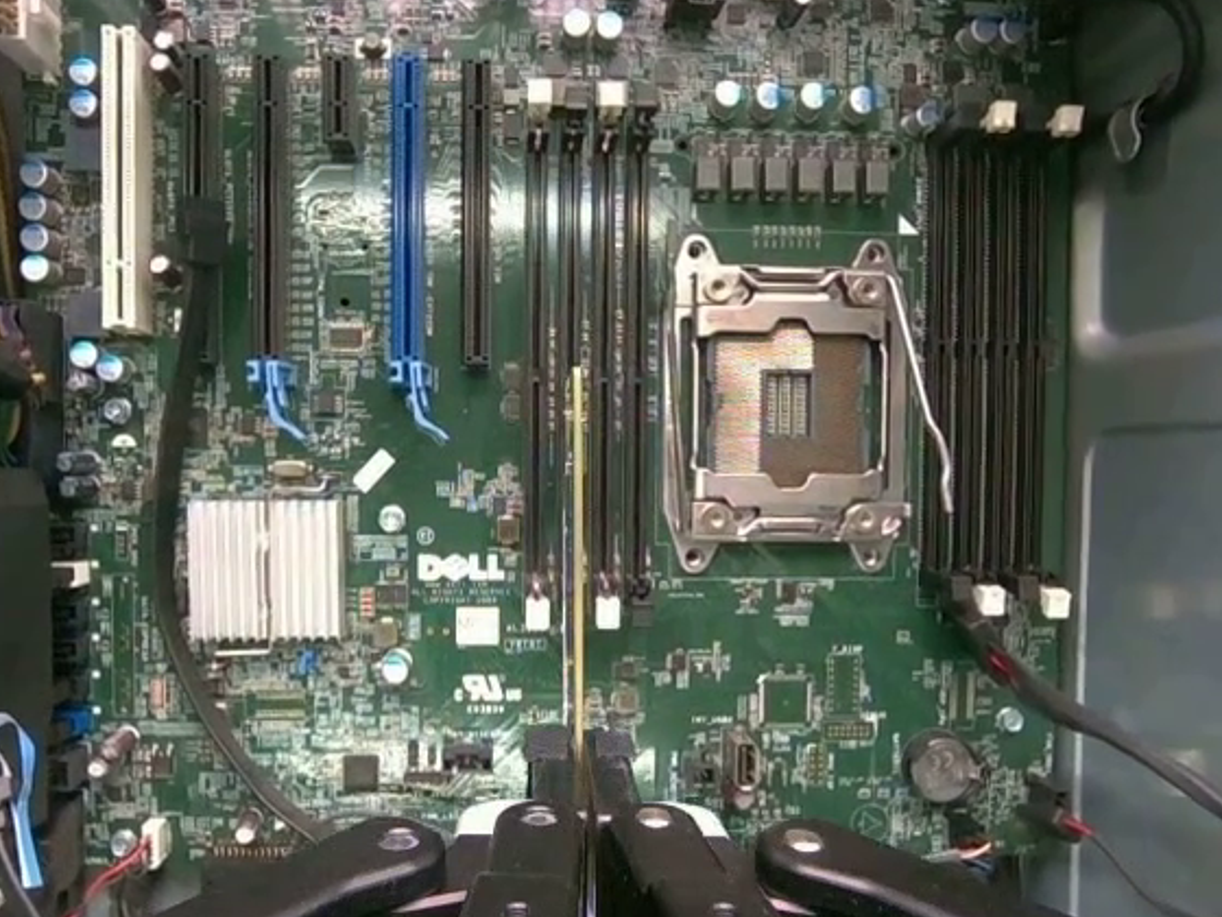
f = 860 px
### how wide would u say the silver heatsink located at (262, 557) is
roughly 4.5 cm

